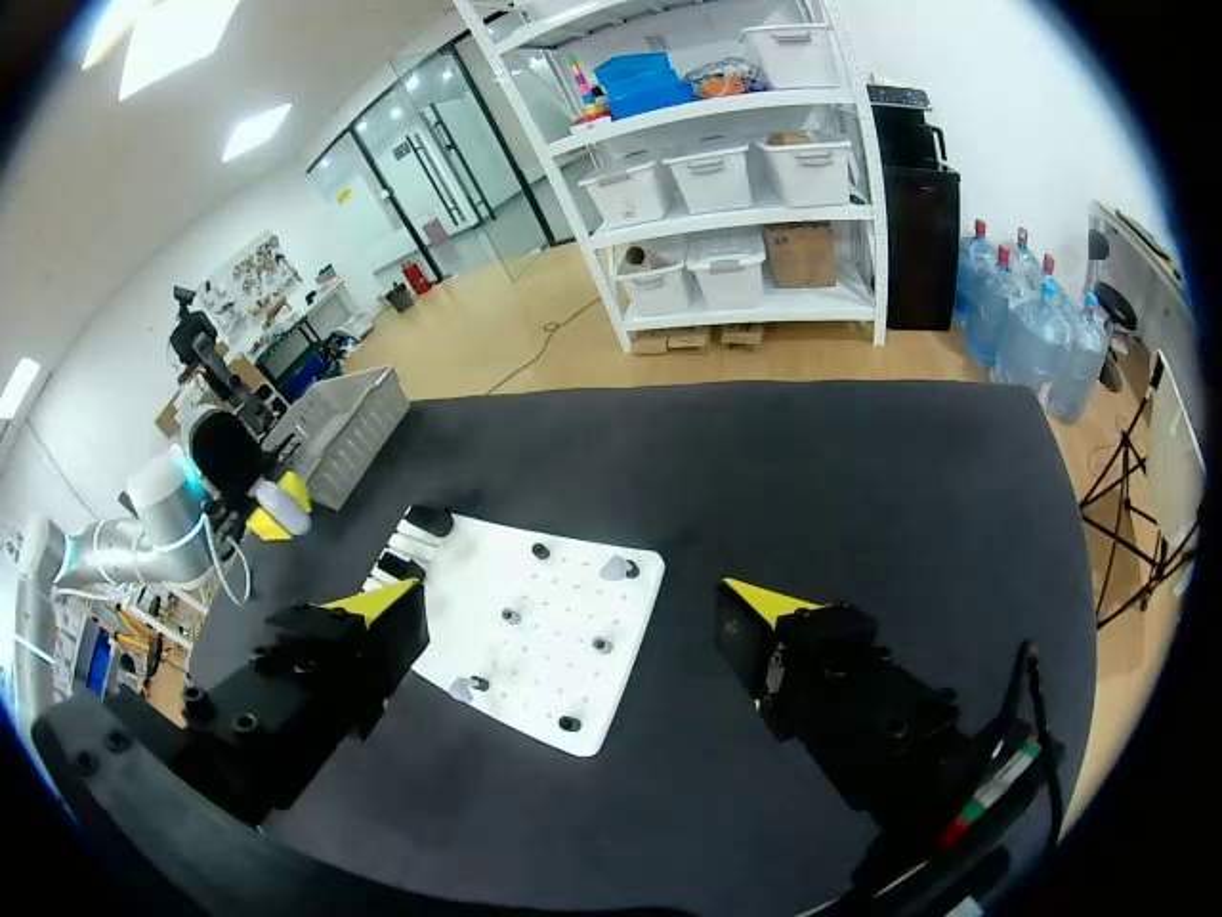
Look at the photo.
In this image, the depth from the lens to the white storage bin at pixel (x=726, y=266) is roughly 1.340 m.
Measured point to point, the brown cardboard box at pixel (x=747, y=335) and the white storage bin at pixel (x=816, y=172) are 0.758 m apart.
